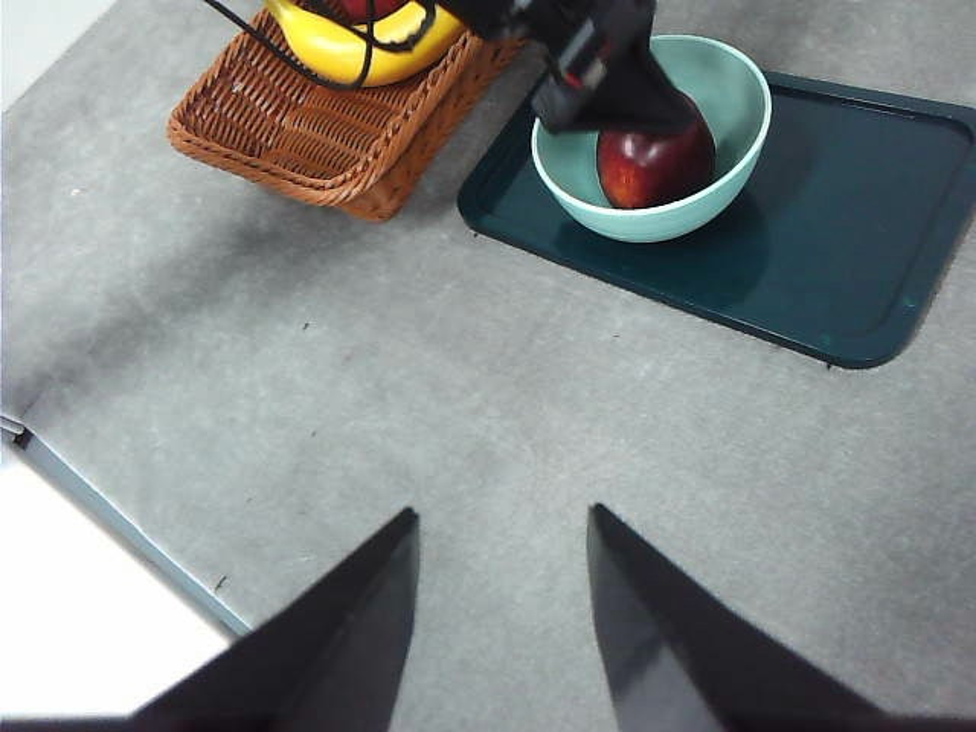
distance gripper fingertips→the teal bowl @ 717,75? A rough figure will do. Reply in plain English.
roughly 13 inches

distance gripper fingertips→the dark tray @ 825,260? A rough figure will do. Reply in plain English.
roughly 11 inches

